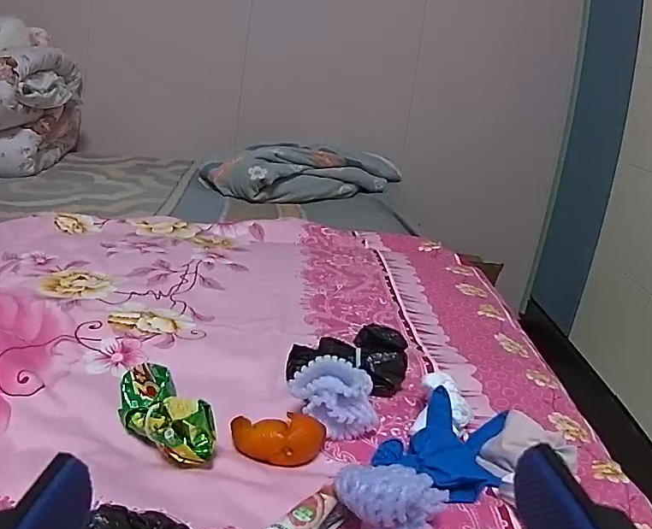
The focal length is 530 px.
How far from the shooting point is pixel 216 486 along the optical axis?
340 mm

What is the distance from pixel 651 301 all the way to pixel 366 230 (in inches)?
32.30

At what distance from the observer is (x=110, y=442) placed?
14.64 inches

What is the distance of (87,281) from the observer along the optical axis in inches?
25.01

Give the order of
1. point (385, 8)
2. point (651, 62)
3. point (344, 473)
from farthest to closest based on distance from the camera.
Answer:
point (385, 8) → point (651, 62) → point (344, 473)

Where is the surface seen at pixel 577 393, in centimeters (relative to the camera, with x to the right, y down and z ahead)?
(83.6, 40.9, 155.6)

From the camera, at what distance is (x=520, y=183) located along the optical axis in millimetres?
1914

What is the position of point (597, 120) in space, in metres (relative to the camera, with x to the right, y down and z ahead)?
(0.949, -0.519, 1.618)

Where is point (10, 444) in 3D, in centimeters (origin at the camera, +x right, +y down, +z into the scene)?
(-24.5, 13.7, 33.8)

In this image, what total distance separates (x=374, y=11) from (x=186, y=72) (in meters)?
0.701

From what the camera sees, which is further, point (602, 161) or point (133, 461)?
point (602, 161)

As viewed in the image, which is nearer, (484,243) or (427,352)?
(427,352)

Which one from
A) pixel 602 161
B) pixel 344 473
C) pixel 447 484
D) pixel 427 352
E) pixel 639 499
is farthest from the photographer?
pixel 602 161

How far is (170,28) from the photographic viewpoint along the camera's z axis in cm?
171.0

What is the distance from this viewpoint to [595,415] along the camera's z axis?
56.26 inches

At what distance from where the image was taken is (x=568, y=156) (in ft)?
5.996

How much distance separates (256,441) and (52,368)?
0.223 meters

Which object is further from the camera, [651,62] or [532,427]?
[651,62]

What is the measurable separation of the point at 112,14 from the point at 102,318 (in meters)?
1.600

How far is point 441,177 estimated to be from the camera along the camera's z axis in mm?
1908

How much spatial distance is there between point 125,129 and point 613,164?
67.59 inches

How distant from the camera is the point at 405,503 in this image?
0.266 m

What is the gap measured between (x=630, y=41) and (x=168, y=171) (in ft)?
5.185
